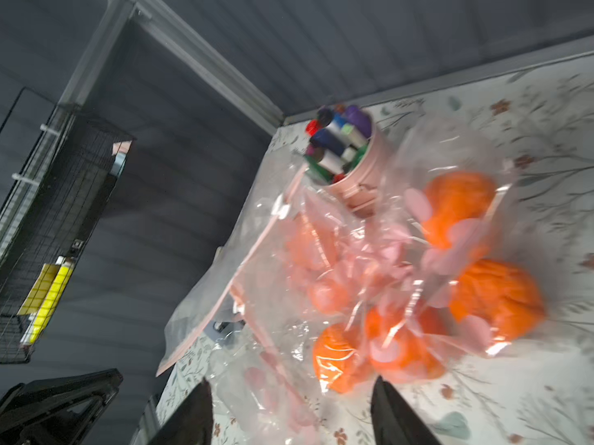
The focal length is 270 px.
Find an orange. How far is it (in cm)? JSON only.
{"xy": [494, 293], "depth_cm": 21.2}
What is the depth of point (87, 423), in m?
0.24
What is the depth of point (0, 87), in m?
0.45
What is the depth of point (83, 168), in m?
0.51
